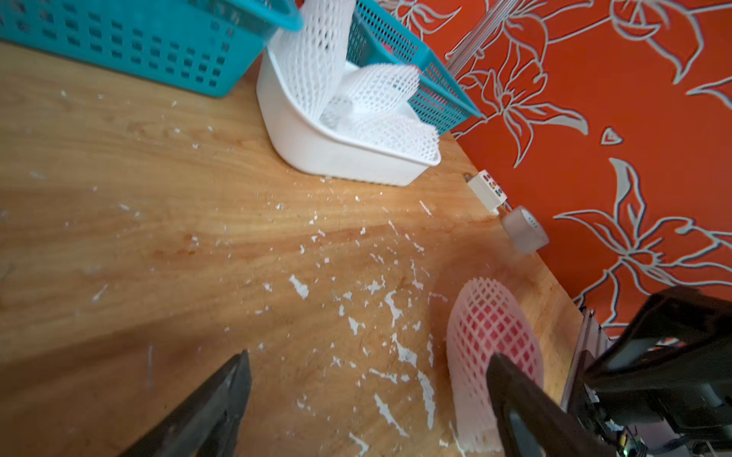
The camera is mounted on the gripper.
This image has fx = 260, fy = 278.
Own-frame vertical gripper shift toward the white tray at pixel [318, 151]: Up
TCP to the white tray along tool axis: 187 mm
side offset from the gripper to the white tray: Left: 50 mm
